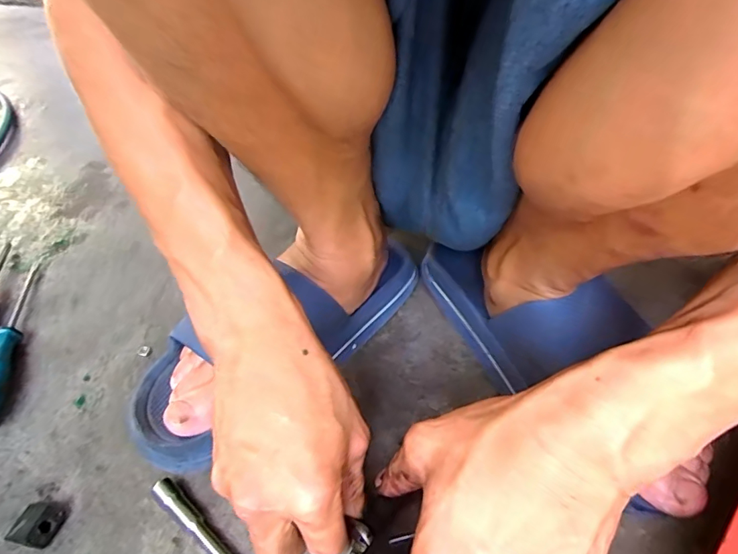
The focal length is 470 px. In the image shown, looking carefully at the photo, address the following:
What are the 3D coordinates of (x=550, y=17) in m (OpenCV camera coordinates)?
(0.053, -0.076, 0.136)

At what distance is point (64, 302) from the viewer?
17.65 inches

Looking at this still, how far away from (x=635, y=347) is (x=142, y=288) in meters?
0.43

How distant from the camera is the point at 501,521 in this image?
200 millimetres

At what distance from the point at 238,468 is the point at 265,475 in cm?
1.5

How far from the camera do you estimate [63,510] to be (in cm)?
30.4

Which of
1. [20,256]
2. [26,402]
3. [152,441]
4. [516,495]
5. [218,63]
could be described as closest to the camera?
[218,63]

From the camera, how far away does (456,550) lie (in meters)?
0.20

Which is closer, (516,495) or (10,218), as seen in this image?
(516,495)

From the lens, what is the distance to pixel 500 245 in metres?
0.35

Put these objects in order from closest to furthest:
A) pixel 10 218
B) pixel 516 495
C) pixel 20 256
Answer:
pixel 516 495
pixel 20 256
pixel 10 218

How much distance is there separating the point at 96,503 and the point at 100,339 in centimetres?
15.1

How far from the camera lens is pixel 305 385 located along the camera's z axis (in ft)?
0.78

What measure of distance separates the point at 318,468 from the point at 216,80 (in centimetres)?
17.8

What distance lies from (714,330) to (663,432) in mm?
49

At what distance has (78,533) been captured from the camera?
298mm

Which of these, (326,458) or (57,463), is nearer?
(326,458)

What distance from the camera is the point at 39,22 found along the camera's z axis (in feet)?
3.89

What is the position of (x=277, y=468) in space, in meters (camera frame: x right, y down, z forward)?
(-0.043, 0.091, 0.222)

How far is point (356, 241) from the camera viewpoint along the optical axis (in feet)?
1.14

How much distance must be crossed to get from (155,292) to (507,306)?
333 millimetres

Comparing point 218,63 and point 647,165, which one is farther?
point 218,63

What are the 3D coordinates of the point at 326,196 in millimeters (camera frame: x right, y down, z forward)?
(-27, -52, 299)
